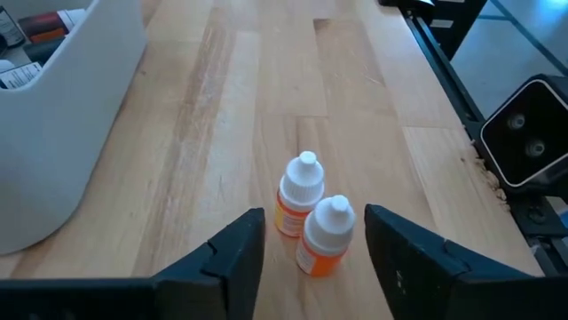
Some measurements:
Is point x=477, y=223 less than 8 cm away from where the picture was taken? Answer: No.
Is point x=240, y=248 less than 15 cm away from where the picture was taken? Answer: Yes.
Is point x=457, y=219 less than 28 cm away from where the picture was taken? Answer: Yes.
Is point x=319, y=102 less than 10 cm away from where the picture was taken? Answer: No.
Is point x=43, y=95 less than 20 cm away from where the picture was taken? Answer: Yes.
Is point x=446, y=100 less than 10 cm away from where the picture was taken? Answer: No.
